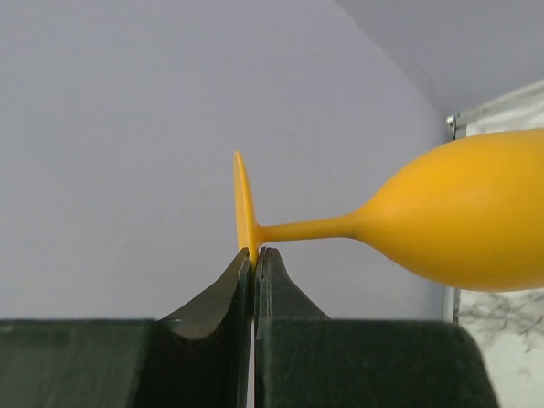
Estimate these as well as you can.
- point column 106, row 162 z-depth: 294 millimetres.
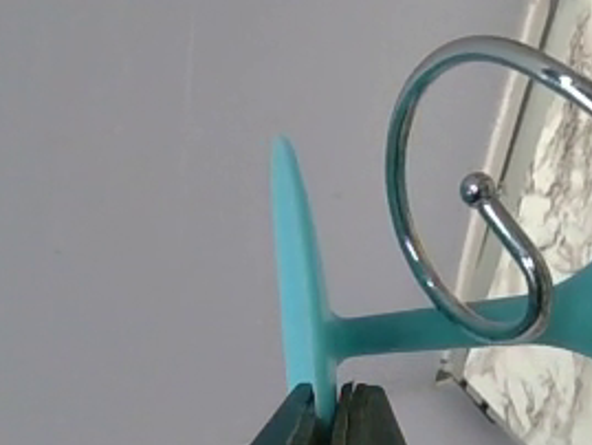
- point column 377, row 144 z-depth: 590 millimetres.
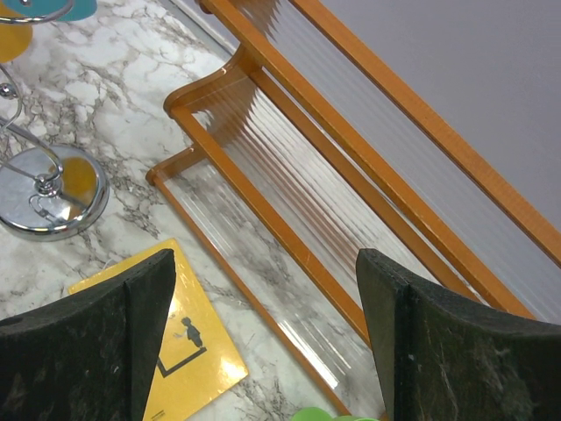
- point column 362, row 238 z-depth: 587 millimetres.
